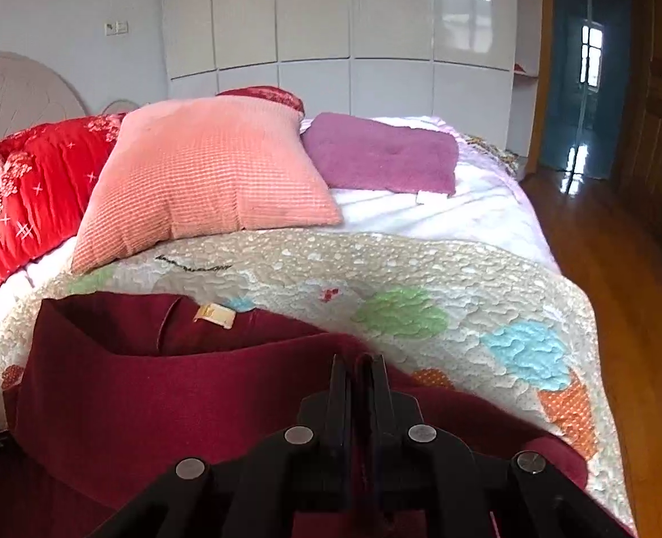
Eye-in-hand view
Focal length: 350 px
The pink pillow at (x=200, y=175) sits 436 mm from the camera.
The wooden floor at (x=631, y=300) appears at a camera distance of 1086 mm.
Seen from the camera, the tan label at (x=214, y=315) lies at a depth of 340 mm.
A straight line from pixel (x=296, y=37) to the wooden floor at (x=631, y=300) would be 2116 mm long.
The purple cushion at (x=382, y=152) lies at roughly 689 mm from the camera.
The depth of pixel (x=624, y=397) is 743 mm.
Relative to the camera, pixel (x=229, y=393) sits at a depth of 205 mm.
